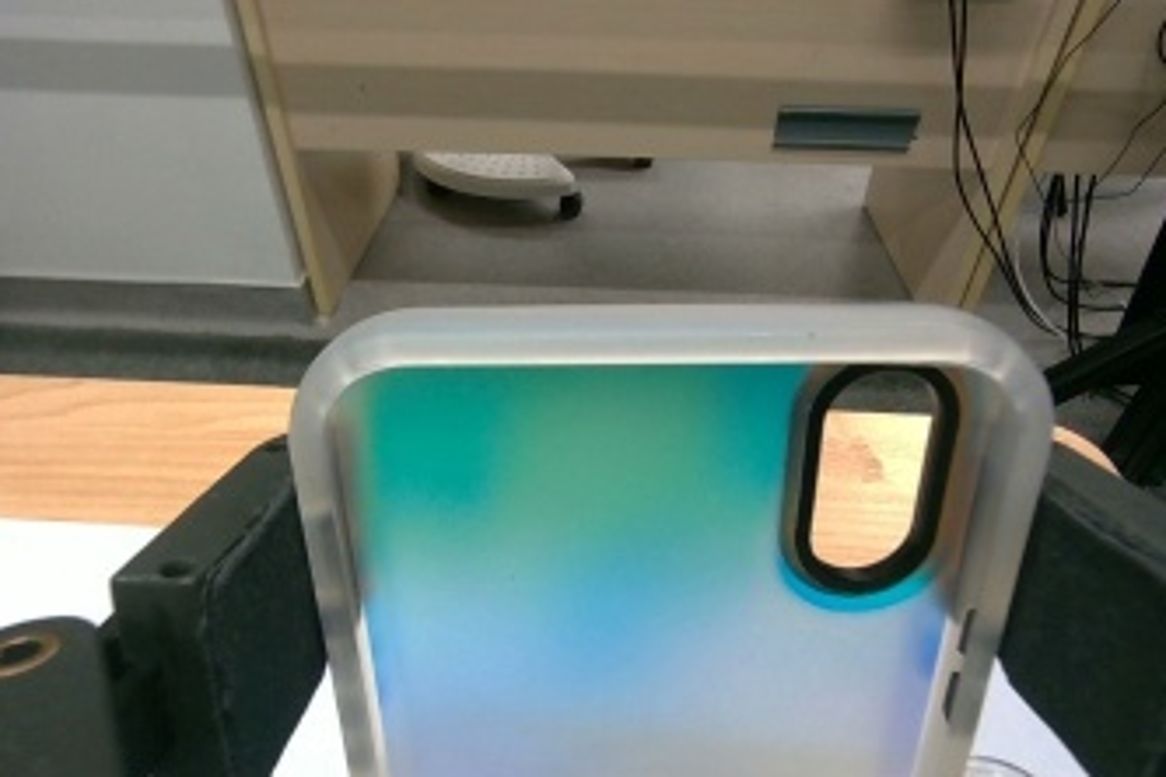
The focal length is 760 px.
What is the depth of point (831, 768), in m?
0.10
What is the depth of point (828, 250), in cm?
166.8
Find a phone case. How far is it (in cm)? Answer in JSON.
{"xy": [607, 677], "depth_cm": 9.5}
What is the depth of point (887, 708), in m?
0.10
